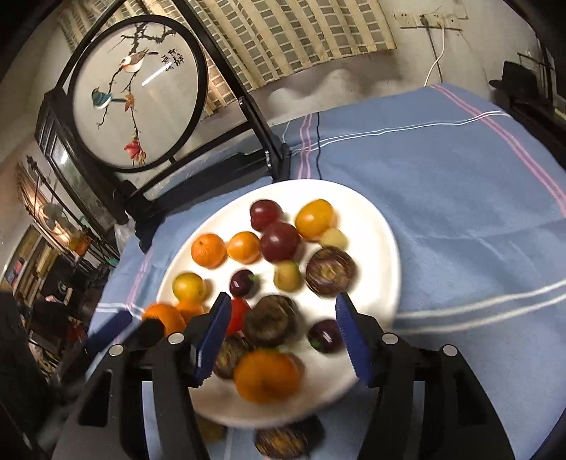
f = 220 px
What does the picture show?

Black gripper fingers are in front of a white dish of colourful fruit-like items on a blue striped cloth.

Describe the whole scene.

A round white dish filled with orange, dark red, green and brown fruit-like items sits on a blue cloth with pale and pink stripes. Behind it on the left stands a black-framed round panel decorated with birds on a branch. Black gripper fingers reach in from the bottom of the view, and a pale wall is at the back.

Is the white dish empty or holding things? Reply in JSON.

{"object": "white dish", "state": "holding things"}

Is the white plate at 374,226 less than 10cm out from the lens? (yes/no)

no

hey which is further back, the spot at 432,245 or the spot at 214,209
Tell me briefly.

Farther: the spot at 214,209

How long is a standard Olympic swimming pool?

An Olympic swimming pool is 50 metres long.

